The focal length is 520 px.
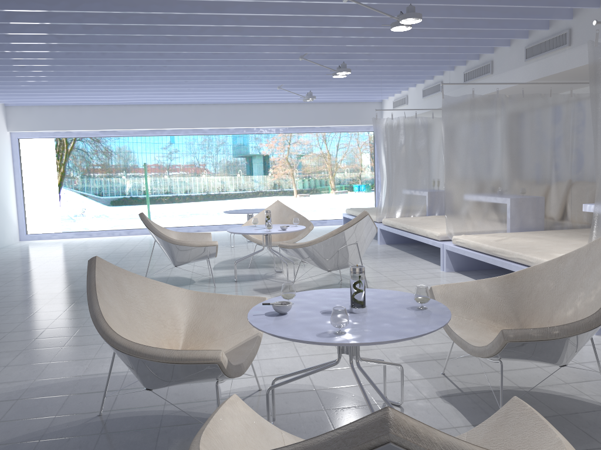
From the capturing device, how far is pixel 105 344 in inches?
137

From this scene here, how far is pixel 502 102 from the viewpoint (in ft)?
18.1

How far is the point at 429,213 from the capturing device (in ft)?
25.7

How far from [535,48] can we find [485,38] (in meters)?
0.52

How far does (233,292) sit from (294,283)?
642 mm

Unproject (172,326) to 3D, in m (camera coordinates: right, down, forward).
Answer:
(-0.63, 0.50, 2.57)

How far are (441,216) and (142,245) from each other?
15.5ft

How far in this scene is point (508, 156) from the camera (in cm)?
556

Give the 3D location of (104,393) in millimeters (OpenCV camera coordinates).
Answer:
(-918, 789, 2435)

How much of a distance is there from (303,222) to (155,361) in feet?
15.3

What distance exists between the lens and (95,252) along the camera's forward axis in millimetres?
7884

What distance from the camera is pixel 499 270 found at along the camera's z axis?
5.50 metres

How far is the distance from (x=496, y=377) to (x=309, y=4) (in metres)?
3.35

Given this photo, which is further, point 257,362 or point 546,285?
point 257,362

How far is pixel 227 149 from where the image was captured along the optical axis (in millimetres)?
11745

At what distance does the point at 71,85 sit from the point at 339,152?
6.32 m

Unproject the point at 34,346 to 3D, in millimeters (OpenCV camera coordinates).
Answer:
(-1788, 818, 3497)

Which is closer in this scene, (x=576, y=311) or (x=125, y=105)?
(x=576, y=311)

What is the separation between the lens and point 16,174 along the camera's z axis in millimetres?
9555

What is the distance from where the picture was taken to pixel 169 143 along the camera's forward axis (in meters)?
11.5

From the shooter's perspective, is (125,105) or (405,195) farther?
(125,105)

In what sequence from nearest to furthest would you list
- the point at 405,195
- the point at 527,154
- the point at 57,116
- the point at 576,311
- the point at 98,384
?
the point at 576,311
the point at 98,384
the point at 527,154
the point at 405,195
the point at 57,116

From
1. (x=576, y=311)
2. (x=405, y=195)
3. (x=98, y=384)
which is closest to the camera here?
(x=576, y=311)
